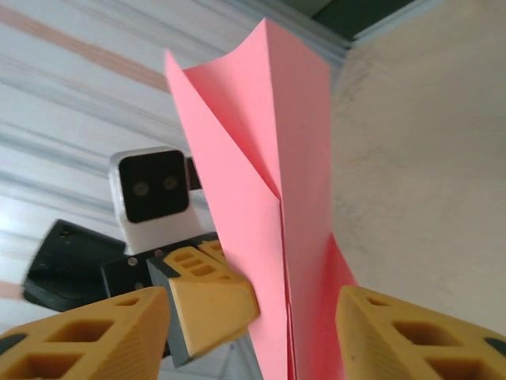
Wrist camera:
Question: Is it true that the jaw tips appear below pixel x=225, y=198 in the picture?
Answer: yes

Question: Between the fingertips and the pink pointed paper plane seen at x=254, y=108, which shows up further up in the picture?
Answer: the pink pointed paper plane seen at x=254, y=108

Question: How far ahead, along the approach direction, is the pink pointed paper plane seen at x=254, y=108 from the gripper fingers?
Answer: 0.043 meters

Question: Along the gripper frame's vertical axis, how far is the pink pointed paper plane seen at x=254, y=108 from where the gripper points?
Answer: up by 0.048 meters

